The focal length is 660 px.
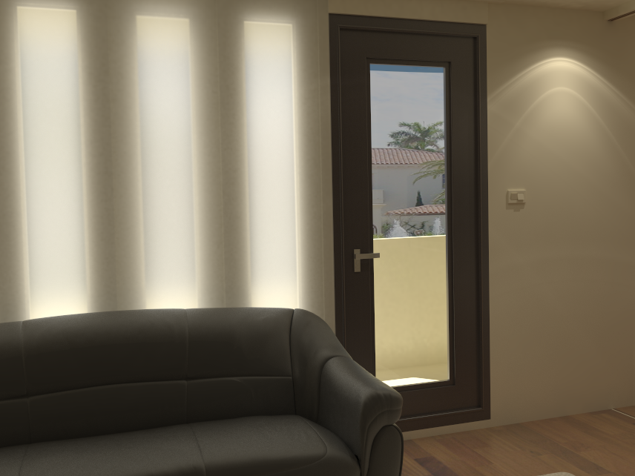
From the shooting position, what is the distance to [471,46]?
12.9 ft

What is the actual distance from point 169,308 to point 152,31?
55.2 inches

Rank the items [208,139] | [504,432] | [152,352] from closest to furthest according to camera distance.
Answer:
[152,352]
[208,139]
[504,432]

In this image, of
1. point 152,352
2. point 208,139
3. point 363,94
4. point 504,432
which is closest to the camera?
point 152,352

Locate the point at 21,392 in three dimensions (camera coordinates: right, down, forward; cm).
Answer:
(-126, 66, 282)

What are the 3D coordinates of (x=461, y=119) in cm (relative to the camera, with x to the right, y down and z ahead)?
(87, -71, 395)

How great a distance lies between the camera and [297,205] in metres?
3.61

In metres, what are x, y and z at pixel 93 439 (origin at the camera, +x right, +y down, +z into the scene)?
(-0.93, 0.84, 2.76)

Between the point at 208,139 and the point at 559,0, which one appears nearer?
the point at 208,139

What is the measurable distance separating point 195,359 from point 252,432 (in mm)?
480

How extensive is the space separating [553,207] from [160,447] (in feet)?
9.20

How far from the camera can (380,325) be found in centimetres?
388

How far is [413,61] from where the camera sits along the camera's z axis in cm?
385

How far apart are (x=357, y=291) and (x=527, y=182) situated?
51.1 inches

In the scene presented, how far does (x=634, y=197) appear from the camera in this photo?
4354 mm

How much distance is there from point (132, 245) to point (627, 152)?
10.5 feet

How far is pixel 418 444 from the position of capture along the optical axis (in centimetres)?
384

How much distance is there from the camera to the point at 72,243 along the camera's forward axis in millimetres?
3255

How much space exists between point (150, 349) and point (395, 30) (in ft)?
7.27

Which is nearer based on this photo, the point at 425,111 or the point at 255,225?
the point at 255,225

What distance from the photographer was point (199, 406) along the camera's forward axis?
3.04m

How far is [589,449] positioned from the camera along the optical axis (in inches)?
146

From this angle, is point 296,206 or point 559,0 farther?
point 559,0
